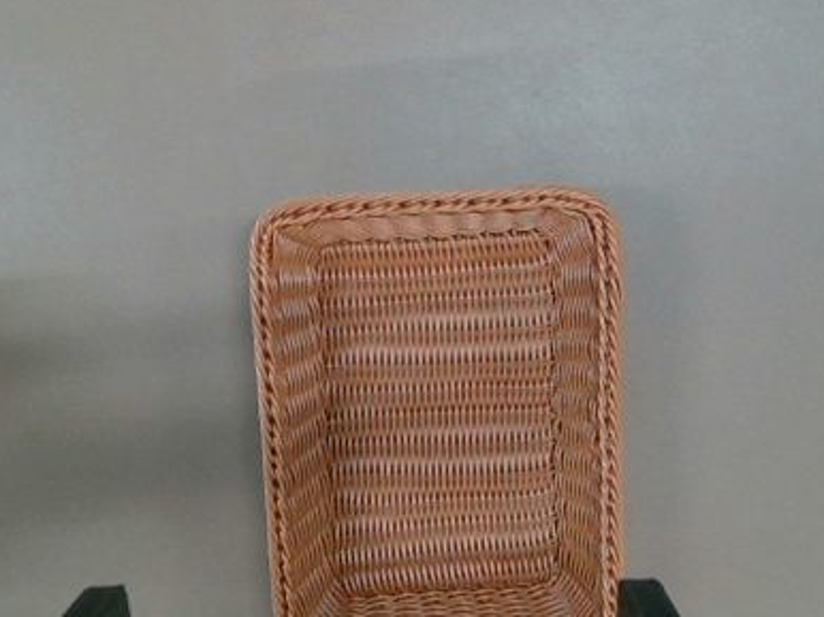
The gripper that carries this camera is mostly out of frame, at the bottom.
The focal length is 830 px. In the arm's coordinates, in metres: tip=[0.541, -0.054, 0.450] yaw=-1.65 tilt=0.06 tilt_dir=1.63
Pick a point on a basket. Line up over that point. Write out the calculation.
Basket: pixel (436, 329)
Spot straight below the gripper: (447, 302)
Error right in the picture ≈ -0.008 m
Error up in the picture ≈ -0.020 m
Picture right, in the arm's axes = (cos(yaw), sin(yaw)) = (cos(-1.65), sin(-1.65)) = (-0.079, -0.997)
Picture up, in the arm's axes = (-sin(yaw), cos(yaw)) = (0.997, -0.079)
Move = error right × picture right + error up × picture up = -0.008 × (-0.079, -0.997) + (-0.020) × (0.997, -0.079) = (-0.019, 0.010) m
Target = tip + move = (0.541, -0.054) + (-0.019, 0.010) = (0.522, -0.044) m
Distance to move = √((-0.019)² + 0.010²) = 0.021 m
Lined up before moving (within 0.02 m)? 0.021 ≥ 0.02, so no
